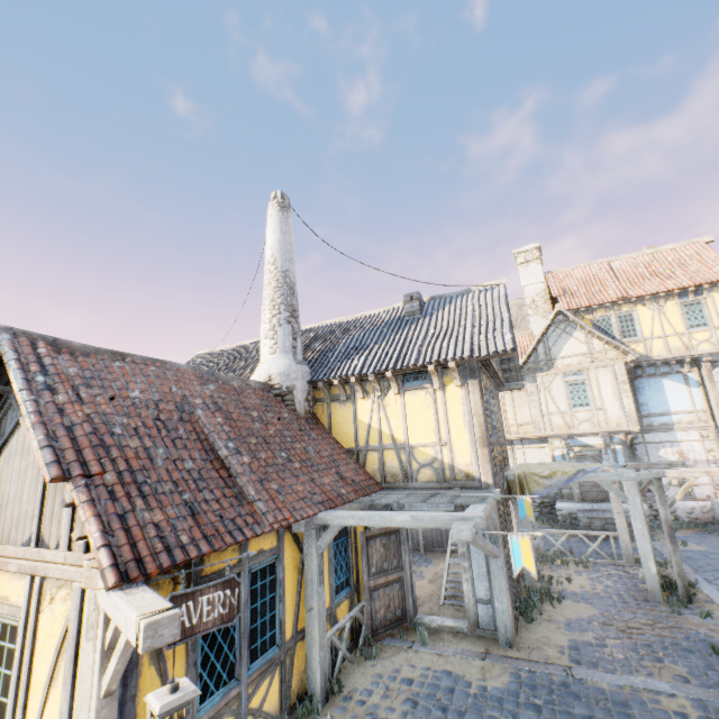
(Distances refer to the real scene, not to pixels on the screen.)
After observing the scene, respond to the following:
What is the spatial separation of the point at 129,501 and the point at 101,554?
726 millimetres

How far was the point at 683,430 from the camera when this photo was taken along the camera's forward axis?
51.1 ft

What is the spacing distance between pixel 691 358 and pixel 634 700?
51.5ft

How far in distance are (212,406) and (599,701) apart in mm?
7857

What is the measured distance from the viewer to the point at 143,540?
147 inches

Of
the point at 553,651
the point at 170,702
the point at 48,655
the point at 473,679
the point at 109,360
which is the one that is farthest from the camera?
the point at 553,651

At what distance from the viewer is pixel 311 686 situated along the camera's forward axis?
5859 millimetres

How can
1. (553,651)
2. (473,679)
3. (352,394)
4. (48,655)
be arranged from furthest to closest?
(352,394), (553,651), (473,679), (48,655)

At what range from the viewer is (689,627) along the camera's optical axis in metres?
7.39

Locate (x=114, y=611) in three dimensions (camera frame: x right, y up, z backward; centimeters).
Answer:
(-211, -217, -309)

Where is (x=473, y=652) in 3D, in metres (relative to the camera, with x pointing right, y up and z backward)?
(2.22, -5.70, -7.01)

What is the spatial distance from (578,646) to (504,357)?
8.52 m

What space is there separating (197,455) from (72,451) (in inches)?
69.9

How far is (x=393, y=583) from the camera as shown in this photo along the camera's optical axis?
8.17 m

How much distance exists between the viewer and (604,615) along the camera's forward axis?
8.11 m

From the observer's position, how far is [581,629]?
757cm

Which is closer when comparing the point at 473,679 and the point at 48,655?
the point at 48,655

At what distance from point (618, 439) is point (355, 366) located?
13.4 metres

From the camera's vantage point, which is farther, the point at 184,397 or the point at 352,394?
the point at 352,394

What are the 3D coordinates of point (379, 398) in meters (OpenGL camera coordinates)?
(0.52, -1.03, -9.55)

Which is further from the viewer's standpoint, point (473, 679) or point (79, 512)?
point (473, 679)

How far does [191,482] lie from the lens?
4.96 meters

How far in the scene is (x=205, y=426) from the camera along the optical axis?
6090 millimetres
